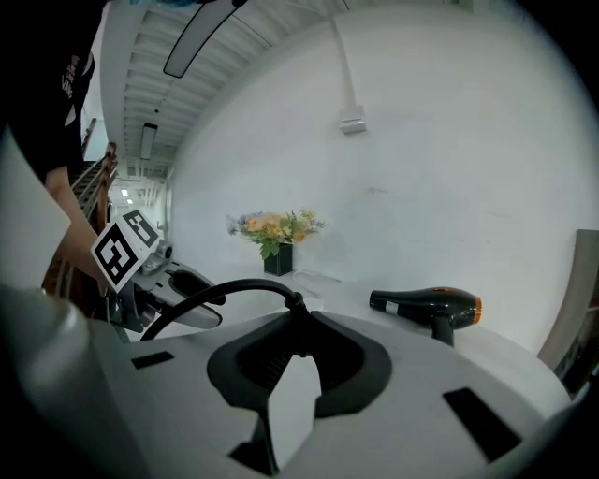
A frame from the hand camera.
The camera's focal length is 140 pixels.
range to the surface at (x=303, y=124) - 545 mm
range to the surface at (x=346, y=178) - 469 mm
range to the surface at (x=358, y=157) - 438 mm
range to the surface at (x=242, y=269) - 623 mm
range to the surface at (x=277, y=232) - 389 mm
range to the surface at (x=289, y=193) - 608 mm
